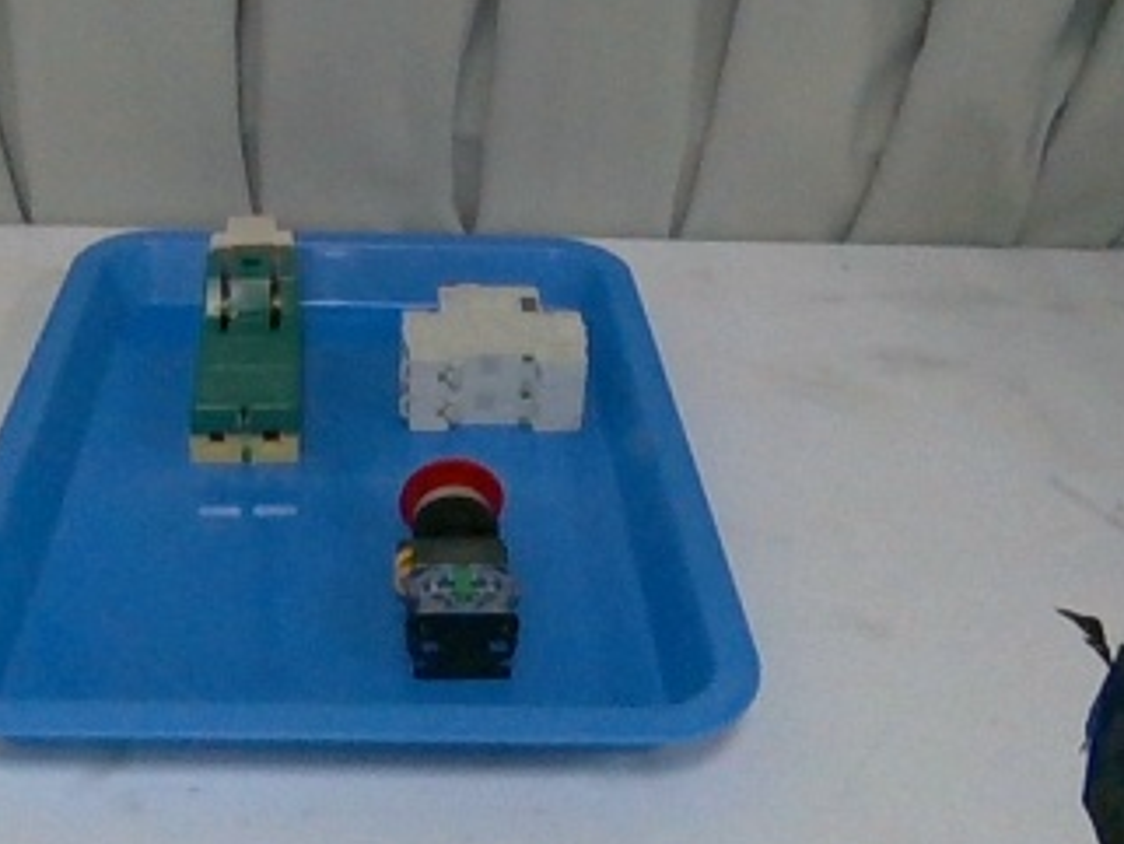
- If I'm looking through this camera, how far away is the blue tray (m)? Round it. Digits only.
= 0.49
- Quick one: is the green-and-cream switch block located at 253,344 under 0.054 m wide?
= yep
- I'm about to grab the white rectangular block located at 488,365. How wide is it (m)? Round it. Digits only.
= 0.07
- Depth-wise, which is further back, the button or the green-and-cream switch block located at 253,344?
= green-and-cream switch block
- At what distance from the camera does the white rectangular block located at 488,365 appear (m)? Round it. Digits only.
= 0.58
